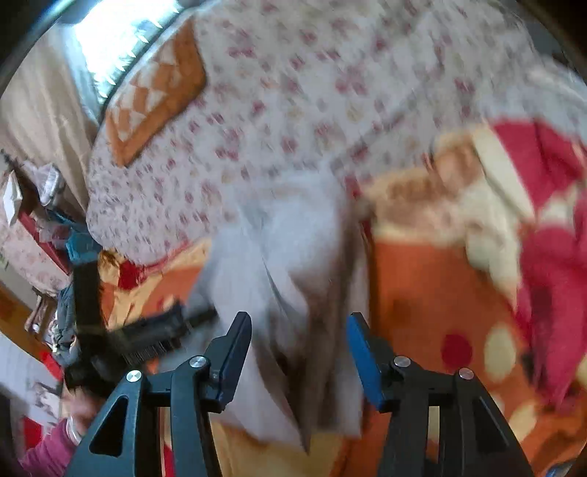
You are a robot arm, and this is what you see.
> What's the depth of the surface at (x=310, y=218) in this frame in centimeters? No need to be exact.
20 centimeters
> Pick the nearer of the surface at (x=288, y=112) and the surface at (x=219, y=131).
The surface at (x=288, y=112)
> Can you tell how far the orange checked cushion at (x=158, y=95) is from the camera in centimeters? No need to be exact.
34 centimeters
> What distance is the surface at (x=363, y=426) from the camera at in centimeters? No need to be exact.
13 centimeters
